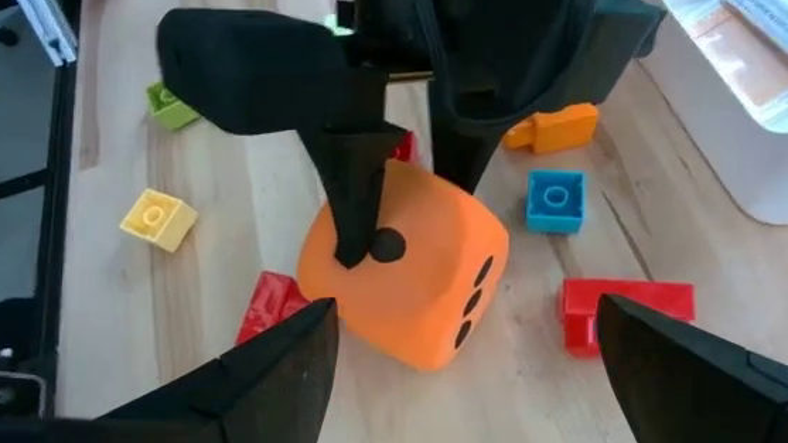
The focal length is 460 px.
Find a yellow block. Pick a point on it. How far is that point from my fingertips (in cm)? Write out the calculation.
Where the fingertips would meet: pixel (479, 322), depth ≈ 10.9 cm
Yellow block: pixel (156, 215), depth ≈ 30.6 cm
Forward = object depth − fingertip depth = 30.6 − 10.9 = 19.7 cm
Right of the fingertips ≈ -19.7 cm
Down from the fingertips ≈ -3.7 cm
Straight-line distance = √(forward² + right² + down²) = √(19.7² + (-19.7)² + (-3.7)²) = 28.1 cm
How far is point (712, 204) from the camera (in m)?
0.276
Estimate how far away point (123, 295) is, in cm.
30.4
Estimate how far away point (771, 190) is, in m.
0.242
